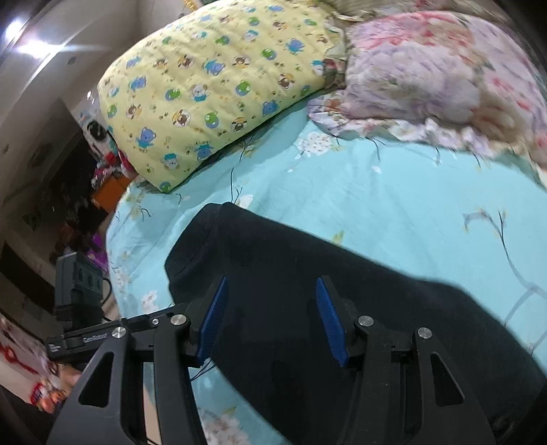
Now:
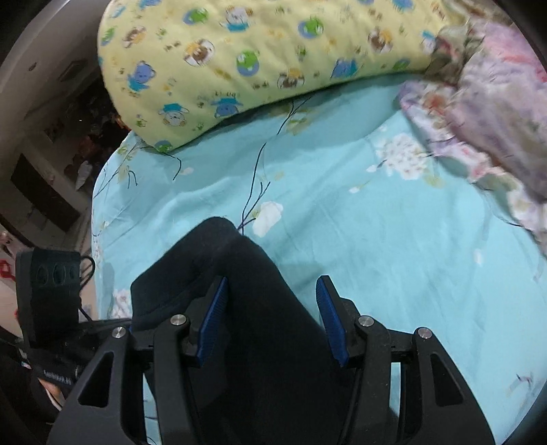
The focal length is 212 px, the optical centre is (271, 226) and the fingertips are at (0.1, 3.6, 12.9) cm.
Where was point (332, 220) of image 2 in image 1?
[282, 189]
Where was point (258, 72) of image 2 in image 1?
[219, 124]
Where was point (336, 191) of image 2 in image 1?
[280, 174]
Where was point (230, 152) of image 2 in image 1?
[211, 180]
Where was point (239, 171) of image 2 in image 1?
[221, 187]
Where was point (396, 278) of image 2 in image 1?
[327, 199]
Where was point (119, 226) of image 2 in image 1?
[140, 251]
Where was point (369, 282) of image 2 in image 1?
[311, 207]
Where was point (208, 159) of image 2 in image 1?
[198, 188]
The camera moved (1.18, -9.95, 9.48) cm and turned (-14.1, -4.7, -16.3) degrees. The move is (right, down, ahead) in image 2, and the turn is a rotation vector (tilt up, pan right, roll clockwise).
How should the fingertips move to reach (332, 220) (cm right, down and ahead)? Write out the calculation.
In image 1: (282, 189)
Lens distortion: small
With the camera's turn undone = (282, 189) rotated by (14.1, 4.7, 16.3) degrees = (320, 139)
Shift in y = 139 - 220 = -81 px
Pixels from centre = 139 - 226 = -87 px
Depth = (focal length * move down - pixels from centre * move ahead) / shift = (212 * (-9.95) - (-87) * 9.48) / (-81) = (-2109.4 - (-824.76)) / (-81) = -1284.64 / (-81) = 15.9 cm
Right of the camera: about 4.7 cm
Down from the camera: about -0.4 cm
From the fingertips = (right, down, depth) - fingertips = (4.7, -0.4, 15.9) - (0.1, 3.6, 12.9) = (4.6, -4.0, 3.0) cm
Is that point where the fingertips would close? no
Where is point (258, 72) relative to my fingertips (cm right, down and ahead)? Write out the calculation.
In image 1: (219, 124)
Lens distortion: too large to triangulate
Depth by eye: about 17.1 cm
Right of the camera: about -1.3 cm
Down from the camera: about -15.4 cm
From the fingertips = (right, down, depth) - fingertips = (-1.3, -15.4, 17.1) - (0.1, 3.6, 12.9) = (-1.4, -19.0, 4.2) cm
Is that point where the fingertips would close? no
